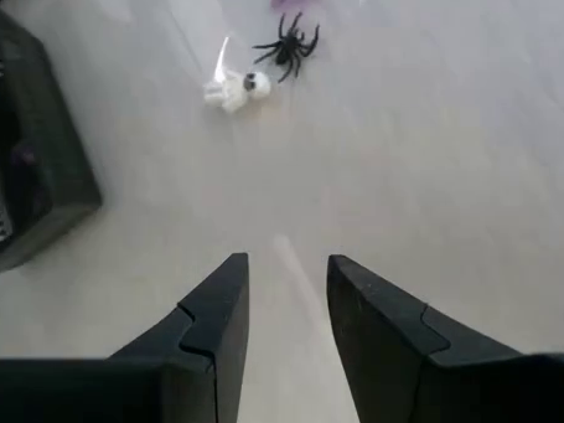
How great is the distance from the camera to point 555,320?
163 millimetres

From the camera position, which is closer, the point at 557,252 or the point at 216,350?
the point at 216,350

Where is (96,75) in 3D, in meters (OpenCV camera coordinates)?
(-0.121, -0.089, 0.256)

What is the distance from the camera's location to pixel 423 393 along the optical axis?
62 millimetres

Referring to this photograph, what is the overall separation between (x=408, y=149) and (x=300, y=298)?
8.6 centimetres

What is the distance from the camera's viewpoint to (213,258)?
0.217m

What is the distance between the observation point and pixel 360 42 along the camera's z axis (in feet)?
0.644

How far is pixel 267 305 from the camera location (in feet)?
0.671

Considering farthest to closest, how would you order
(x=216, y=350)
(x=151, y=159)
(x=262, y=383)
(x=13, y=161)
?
(x=13, y=161)
(x=151, y=159)
(x=262, y=383)
(x=216, y=350)

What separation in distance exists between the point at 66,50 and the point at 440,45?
236 mm

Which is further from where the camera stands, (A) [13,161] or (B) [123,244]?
(A) [13,161]

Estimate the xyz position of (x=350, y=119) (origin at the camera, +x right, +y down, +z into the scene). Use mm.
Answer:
(32, -44, 196)

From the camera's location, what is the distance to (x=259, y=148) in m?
0.211

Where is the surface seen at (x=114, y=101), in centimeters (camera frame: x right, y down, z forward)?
(-10.5, -6.9, 24.9)

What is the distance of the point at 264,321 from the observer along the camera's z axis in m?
0.204

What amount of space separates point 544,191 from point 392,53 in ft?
0.288

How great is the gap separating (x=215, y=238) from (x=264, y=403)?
3.43 inches

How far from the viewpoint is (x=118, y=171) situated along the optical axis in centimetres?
24.4

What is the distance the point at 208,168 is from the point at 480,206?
134 millimetres

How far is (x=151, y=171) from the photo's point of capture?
23.5 centimetres

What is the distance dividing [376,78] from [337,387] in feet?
0.476

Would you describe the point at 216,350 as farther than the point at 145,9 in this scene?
No

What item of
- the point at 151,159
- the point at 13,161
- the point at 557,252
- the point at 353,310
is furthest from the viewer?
the point at 13,161
